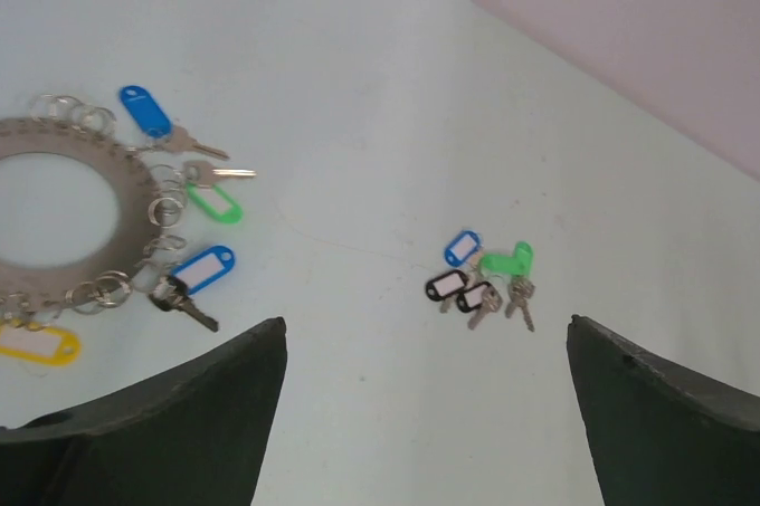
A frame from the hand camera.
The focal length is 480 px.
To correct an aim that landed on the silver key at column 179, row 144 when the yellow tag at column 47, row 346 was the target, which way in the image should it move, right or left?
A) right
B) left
B
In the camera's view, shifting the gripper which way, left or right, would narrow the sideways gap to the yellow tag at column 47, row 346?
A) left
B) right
A
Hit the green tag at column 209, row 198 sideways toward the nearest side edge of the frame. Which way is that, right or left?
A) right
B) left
B
